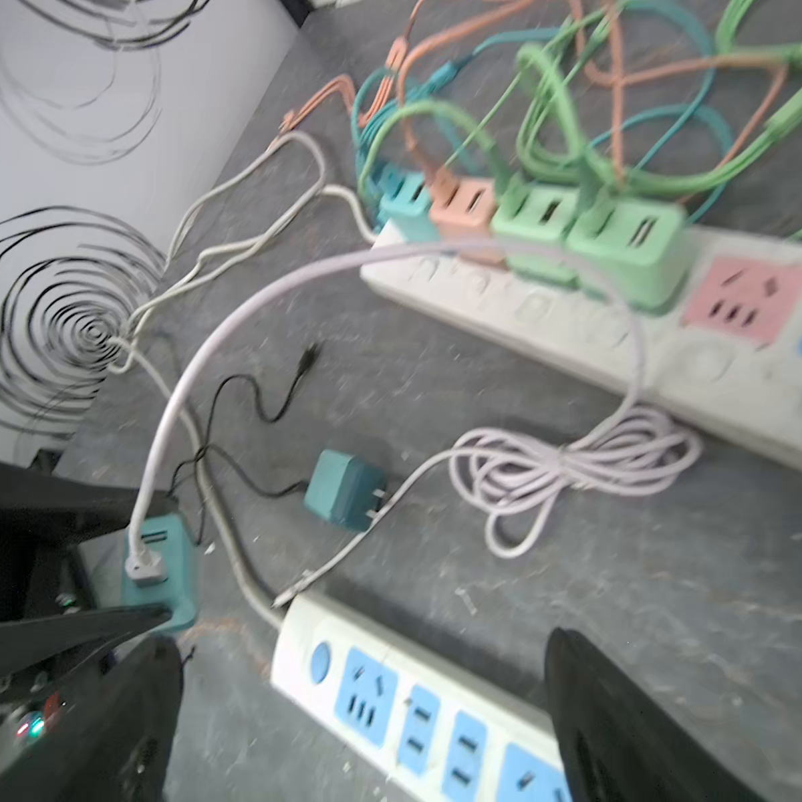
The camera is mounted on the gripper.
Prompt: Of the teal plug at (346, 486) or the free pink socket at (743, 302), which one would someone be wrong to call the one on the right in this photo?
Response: The teal plug.

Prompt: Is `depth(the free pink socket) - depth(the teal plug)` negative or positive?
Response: Negative.

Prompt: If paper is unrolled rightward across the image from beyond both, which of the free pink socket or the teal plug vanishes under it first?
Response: The teal plug.

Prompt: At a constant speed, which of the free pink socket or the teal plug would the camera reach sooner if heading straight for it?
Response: The free pink socket.

